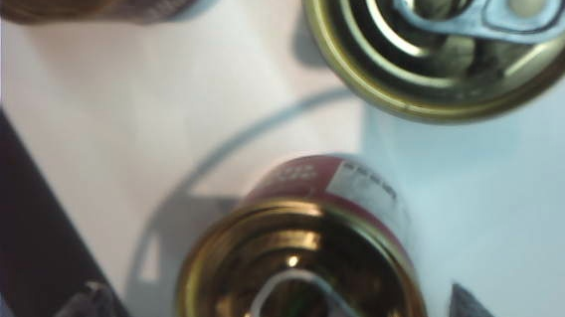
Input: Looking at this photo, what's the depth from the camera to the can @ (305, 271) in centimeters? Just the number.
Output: 9.6
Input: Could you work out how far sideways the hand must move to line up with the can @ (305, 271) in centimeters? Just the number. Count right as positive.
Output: 0.5
